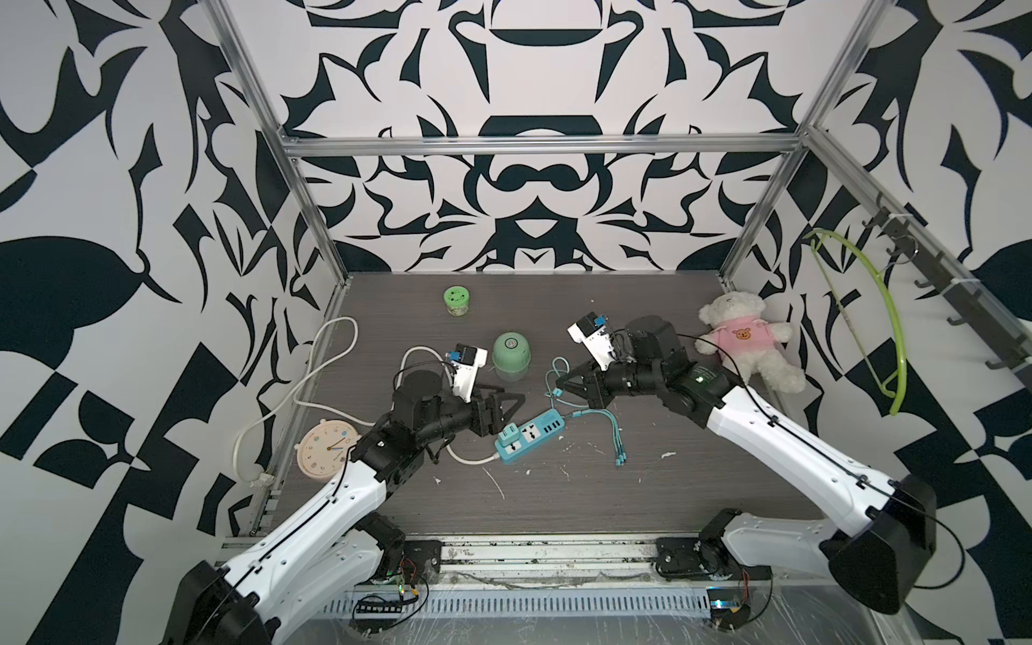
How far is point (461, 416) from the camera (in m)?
0.654
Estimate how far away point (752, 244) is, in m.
1.153
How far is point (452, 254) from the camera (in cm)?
121.6
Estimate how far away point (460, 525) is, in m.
0.798
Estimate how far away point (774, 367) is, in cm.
92.2
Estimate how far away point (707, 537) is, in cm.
68.3
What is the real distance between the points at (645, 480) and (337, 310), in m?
0.929
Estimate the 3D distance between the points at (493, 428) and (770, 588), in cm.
57.4
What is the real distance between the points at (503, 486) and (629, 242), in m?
0.753
